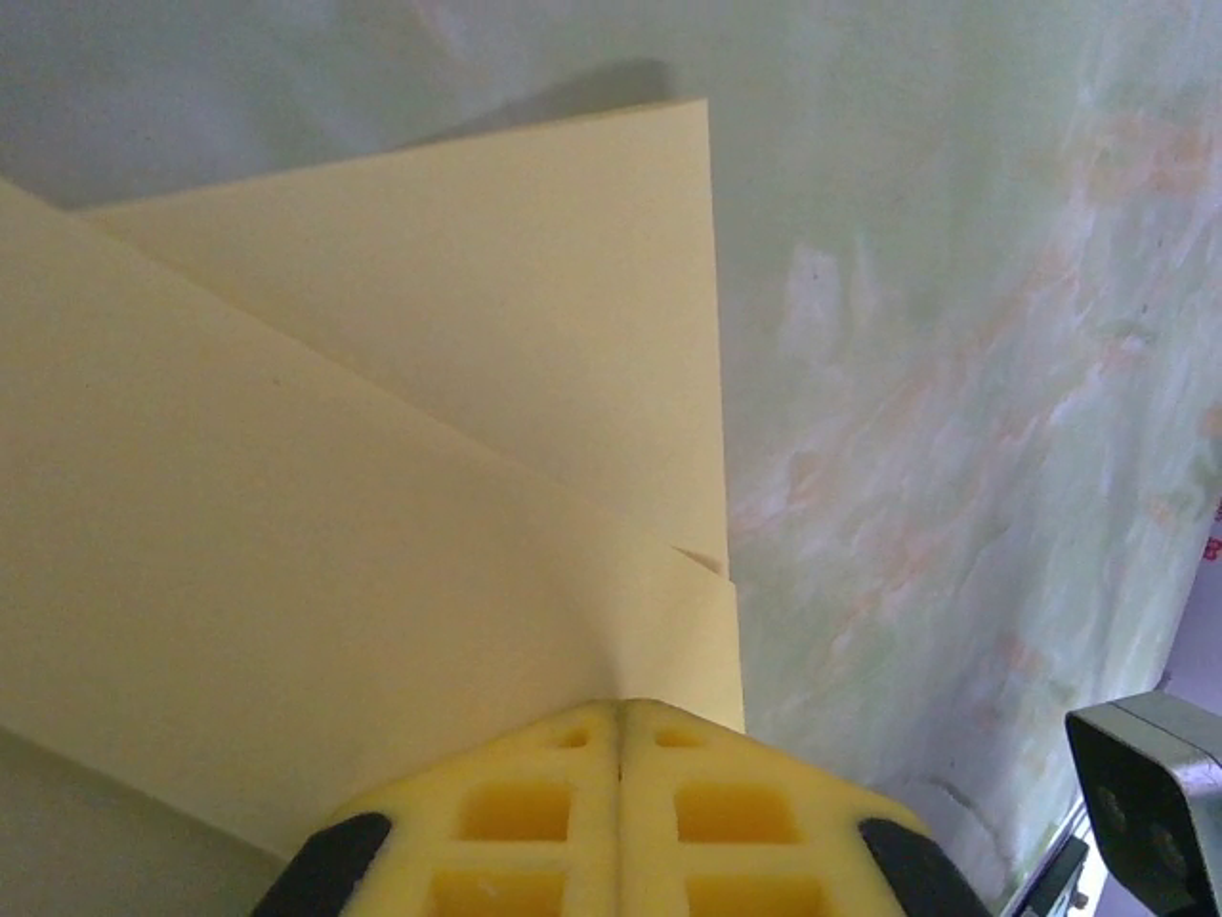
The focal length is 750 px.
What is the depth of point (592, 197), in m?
0.070
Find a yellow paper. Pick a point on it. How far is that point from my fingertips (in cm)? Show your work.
Where the fingertips would meet: at (619, 692), depth ≈ 9.5 cm
Yellow paper: at (281, 593), depth ≈ 6.0 cm
Ahead = object depth − fingertip depth = 6.0 − 9.5 = -3.5 cm
Right of the fingertips ≈ -2.8 cm
Down from the fingertips ≈ -1.9 cm
Distance = √(ahead² + right² + down²) = √((-3.5)² + (-2.8)² + (-1.9)²) = 4.9 cm
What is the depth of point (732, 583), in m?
0.105
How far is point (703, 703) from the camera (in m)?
0.107
